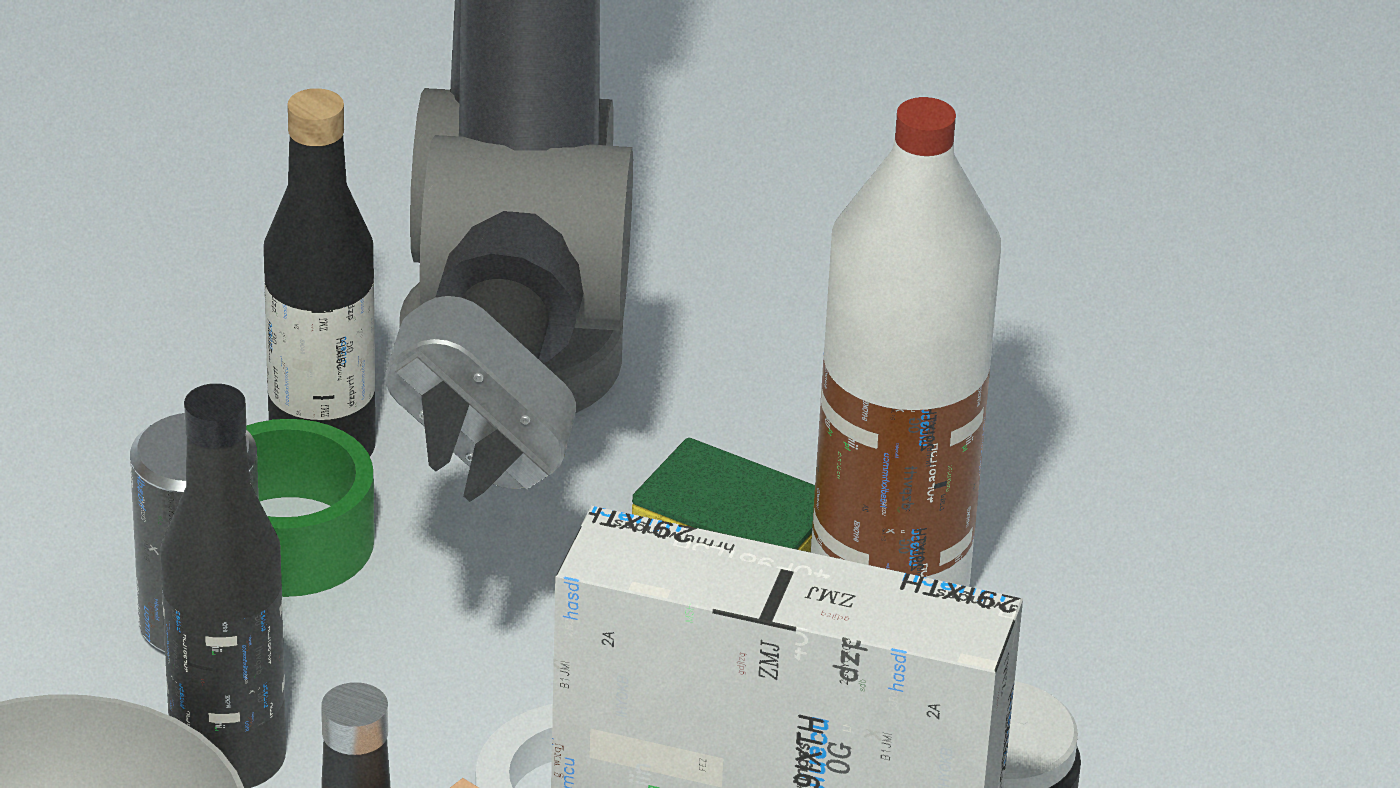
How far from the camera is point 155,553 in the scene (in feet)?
7.791

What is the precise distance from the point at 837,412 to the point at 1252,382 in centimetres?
36.0

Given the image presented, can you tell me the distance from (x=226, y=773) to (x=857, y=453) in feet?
1.232

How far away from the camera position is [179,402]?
8.503ft

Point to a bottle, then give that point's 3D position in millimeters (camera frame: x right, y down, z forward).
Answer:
(320, 282), at (-206, -60, 2461)

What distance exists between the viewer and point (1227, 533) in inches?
99.67

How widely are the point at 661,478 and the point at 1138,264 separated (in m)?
0.380

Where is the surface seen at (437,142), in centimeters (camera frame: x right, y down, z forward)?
(-13.9, -13.4, 241.1)

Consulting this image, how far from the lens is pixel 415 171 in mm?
2507

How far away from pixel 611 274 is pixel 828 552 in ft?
0.642

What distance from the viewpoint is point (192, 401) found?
2219mm

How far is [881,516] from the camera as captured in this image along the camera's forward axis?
2403 mm

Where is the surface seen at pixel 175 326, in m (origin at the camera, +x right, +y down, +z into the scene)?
(-0.306, -0.039, 2.648)

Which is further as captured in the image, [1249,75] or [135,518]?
[1249,75]

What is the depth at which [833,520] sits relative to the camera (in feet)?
7.955

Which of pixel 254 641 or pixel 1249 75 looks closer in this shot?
pixel 254 641

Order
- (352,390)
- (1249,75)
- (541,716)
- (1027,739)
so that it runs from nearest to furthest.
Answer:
(1027,739) → (541,716) → (352,390) → (1249,75)

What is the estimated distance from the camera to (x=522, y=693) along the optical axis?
2405 mm
